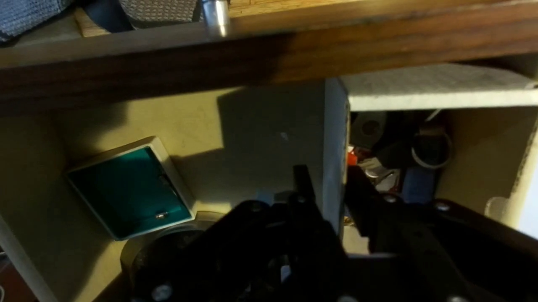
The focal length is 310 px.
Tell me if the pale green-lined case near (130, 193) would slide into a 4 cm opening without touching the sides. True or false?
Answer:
false
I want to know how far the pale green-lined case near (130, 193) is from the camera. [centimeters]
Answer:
approximately 24.2 cm
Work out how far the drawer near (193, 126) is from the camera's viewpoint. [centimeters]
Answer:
approximately 22.5 cm
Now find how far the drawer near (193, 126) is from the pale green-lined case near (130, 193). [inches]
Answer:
approximately 3.0 in
